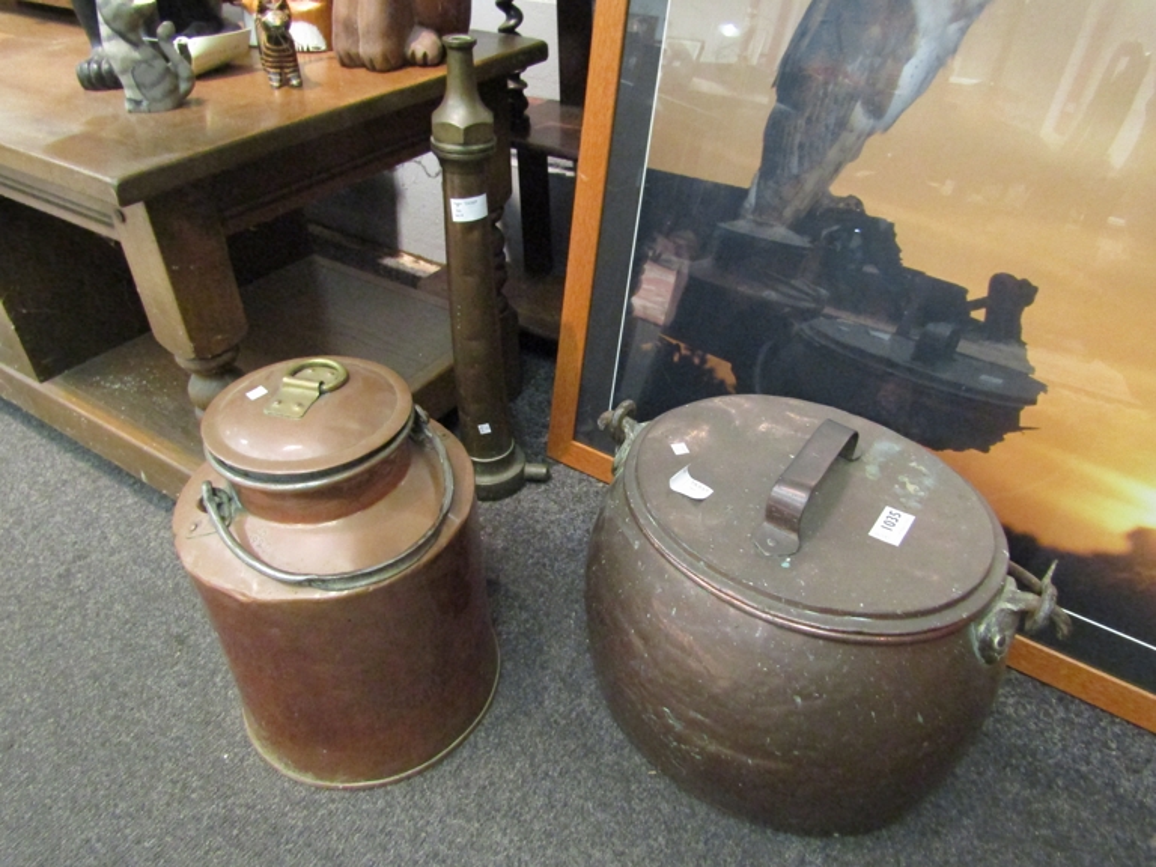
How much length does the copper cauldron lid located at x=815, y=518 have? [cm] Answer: about 32.0 cm
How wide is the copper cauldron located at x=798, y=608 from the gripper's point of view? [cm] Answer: about 33.3 cm
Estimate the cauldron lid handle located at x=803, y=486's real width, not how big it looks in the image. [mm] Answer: about 29 mm
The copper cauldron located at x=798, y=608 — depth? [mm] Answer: about 728 mm
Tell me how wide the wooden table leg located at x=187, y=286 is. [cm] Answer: about 9.0 cm
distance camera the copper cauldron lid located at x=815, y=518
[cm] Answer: about 78.9 cm
